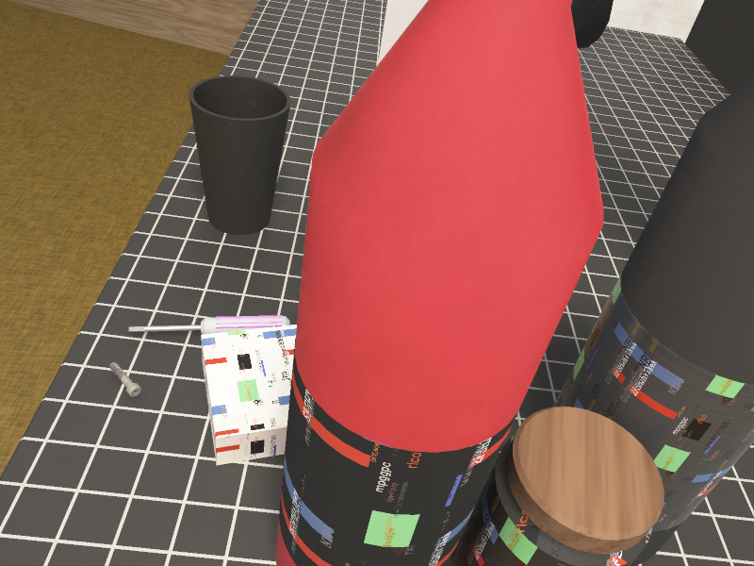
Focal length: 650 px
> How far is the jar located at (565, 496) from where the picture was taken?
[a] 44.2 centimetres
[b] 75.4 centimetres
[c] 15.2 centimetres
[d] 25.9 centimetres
d
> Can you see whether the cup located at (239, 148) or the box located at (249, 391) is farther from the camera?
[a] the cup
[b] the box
a
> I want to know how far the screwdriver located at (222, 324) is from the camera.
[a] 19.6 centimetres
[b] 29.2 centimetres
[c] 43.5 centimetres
c
